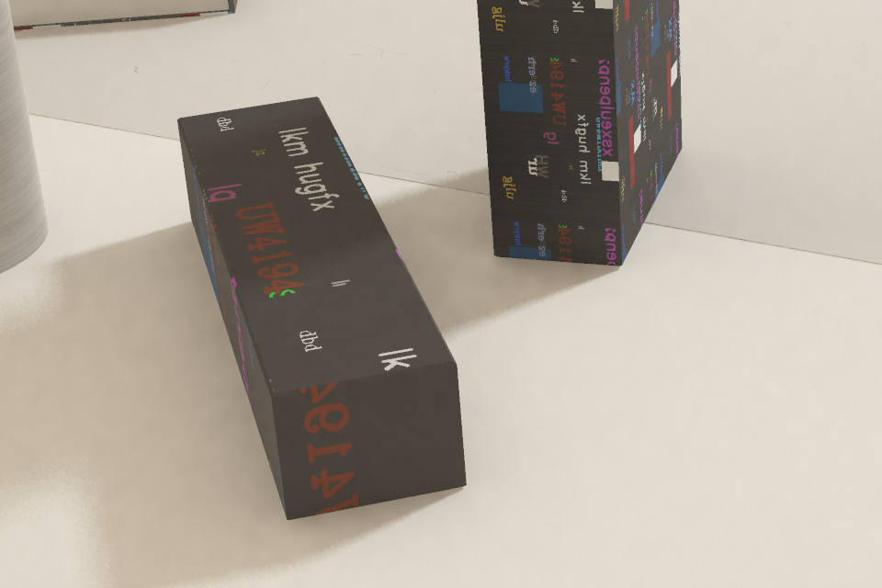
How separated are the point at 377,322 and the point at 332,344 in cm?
1.5

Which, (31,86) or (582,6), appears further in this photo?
(31,86)

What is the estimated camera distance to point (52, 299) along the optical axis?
62.6 cm

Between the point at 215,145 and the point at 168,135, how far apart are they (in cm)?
10.8

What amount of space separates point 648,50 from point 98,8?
29.9cm

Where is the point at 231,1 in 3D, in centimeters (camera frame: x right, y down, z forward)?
(-8.6, -11.9, 84.2)

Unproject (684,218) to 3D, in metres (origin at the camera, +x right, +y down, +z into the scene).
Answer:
(0.076, -0.024, 0.644)

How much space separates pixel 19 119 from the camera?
64.2 cm

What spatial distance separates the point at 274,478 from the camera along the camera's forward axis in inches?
20.63

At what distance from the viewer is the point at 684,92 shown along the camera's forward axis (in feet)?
2.412

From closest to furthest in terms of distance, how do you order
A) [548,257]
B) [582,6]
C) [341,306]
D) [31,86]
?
[341,306], [582,6], [548,257], [31,86]

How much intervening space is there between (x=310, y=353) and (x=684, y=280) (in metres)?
0.144

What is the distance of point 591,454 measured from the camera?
527 mm

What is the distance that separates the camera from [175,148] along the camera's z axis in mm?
724

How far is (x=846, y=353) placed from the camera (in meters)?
0.563

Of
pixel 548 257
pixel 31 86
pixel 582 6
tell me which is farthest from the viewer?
pixel 31 86

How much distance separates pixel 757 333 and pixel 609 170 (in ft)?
0.219

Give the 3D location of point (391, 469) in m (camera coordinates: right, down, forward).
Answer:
(-0.012, 0.043, 0.509)

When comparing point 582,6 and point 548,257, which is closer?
point 582,6

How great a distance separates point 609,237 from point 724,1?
233mm

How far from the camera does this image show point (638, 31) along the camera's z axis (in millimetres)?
612

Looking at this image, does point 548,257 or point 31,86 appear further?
point 31,86

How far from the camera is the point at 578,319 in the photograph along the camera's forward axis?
0.591 metres
